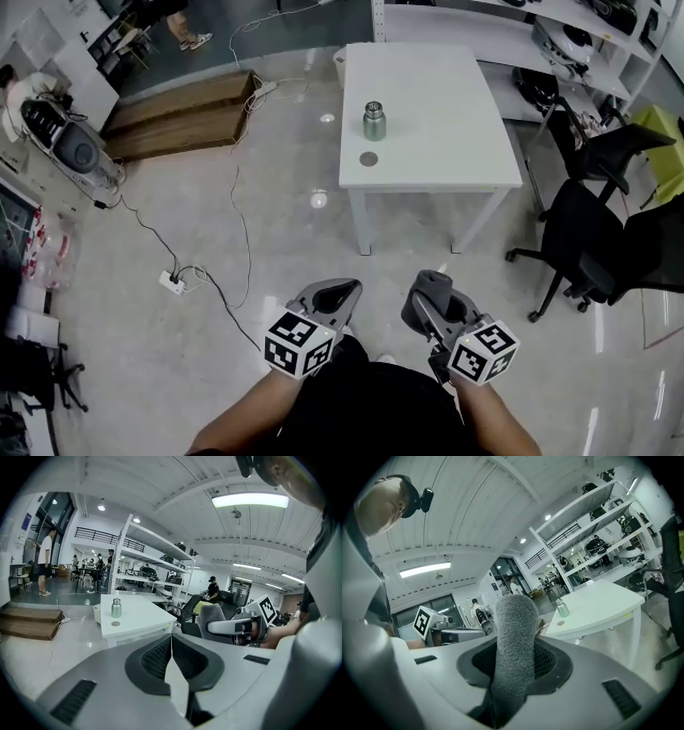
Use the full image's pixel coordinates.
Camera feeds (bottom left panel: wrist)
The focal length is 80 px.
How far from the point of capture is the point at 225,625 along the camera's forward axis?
141mm

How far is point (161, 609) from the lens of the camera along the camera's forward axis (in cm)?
87.7

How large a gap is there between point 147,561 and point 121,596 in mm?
1209

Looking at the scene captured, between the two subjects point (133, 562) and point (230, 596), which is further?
point (133, 562)

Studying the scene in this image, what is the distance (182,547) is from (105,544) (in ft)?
21.29

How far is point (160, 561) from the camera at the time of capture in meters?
1.47

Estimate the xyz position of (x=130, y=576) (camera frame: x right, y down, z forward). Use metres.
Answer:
(-0.631, -0.278, 1.173)

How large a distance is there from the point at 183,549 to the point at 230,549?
2.23 meters

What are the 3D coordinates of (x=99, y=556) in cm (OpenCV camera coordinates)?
(-390.2, -207.5, 337.0)

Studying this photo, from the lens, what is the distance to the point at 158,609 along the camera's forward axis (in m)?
0.86

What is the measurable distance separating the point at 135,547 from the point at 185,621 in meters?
7.24

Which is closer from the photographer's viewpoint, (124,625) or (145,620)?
(124,625)

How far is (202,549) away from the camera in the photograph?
3266 millimetres

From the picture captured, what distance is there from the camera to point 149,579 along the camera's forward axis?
55.21 inches

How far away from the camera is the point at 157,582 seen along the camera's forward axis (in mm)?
1548

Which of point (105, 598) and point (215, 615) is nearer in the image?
point (215, 615)

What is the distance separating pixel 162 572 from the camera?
5251mm
